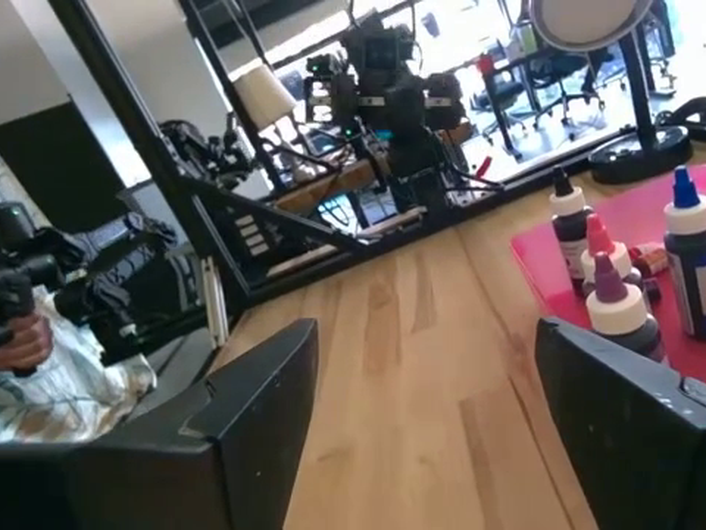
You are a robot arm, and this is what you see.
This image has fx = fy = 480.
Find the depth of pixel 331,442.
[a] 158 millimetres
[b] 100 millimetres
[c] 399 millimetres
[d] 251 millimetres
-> c
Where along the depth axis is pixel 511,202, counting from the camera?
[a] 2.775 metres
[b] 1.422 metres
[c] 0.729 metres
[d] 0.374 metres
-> c
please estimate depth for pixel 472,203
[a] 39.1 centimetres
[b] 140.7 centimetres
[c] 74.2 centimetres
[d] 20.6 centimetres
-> c
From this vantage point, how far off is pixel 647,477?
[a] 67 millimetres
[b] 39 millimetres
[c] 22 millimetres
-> a
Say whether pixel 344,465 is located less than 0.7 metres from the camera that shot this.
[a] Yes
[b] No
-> a
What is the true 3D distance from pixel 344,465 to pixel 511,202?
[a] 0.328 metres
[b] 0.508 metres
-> b
